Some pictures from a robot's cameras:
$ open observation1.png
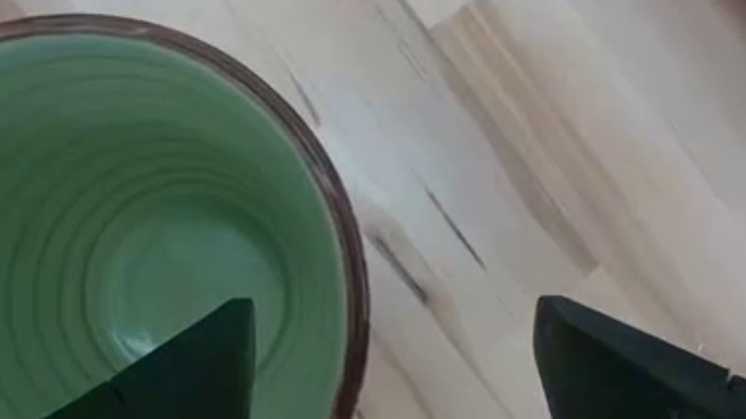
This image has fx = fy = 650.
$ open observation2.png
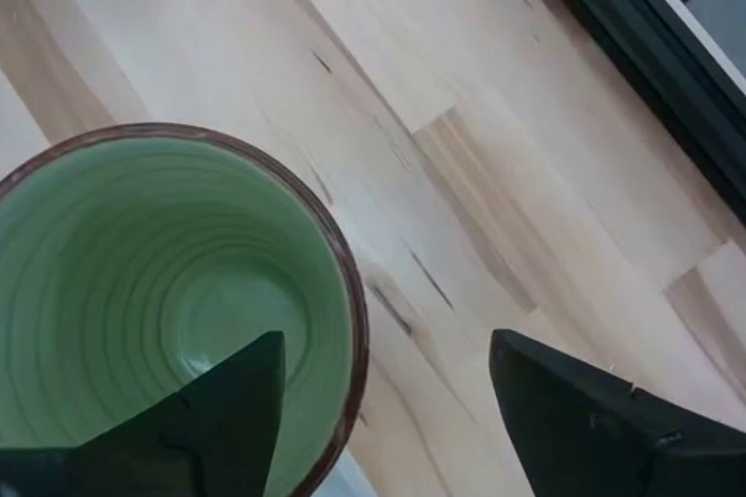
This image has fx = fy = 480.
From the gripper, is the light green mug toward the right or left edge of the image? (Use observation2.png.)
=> left
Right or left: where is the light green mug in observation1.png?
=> left
